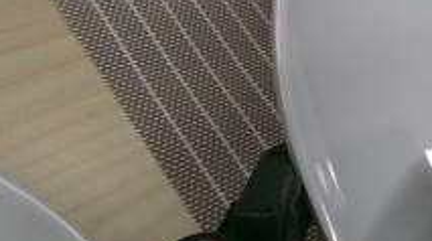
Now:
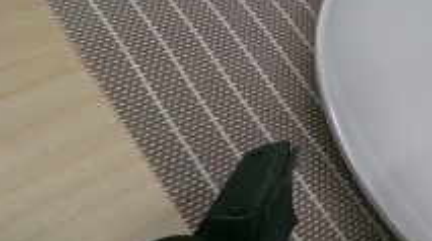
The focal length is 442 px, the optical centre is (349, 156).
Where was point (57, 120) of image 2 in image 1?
[48, 74]
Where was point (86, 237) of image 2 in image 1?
[72, 165]
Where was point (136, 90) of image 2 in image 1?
[115, 52]
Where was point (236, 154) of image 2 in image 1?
[198, 106]
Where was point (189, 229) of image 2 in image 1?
[157, 163]
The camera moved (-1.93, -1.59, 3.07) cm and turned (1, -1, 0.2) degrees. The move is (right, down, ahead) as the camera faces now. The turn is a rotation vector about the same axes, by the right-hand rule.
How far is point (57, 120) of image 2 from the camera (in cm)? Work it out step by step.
In image 1: (48, 74)
Lens distortion: small
Corrected for the turn = (48, 74) rotated by (-1, 1, -0.2) degrees = (60, 84)
Disparity in y = 84 - 120 = -36 px
Pixels from centre = 84 - 156 = -72 px
Depth = (focal length * move down - pixels from centre * move ahead) / disparity = (442 * (-1.59) - (-72) * 3.07) / (-36) = (-702.78 - (-221.04)) / (-36) = -481.74 / (-36) = 13.4 cm
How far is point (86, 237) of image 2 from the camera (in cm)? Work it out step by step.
In image 1: (72, 165)
Lens distortion: small
Corrected for the turn = (72, 165) rotated by (-1, 1, -0.2) degrees = (83, 174)
Disparity in y = 174 - 237 = -63 px
Pixels from centre = 174 - 156 = 18 px
Depth = (focal length * move down - pixels from centre * move ahead) / disparity = (442 * (-1.59) - 18 * 3.07) / (-63) = (-702.78 - 55.26) / (-63) = -758.04 / (-63) = 12.0 cm
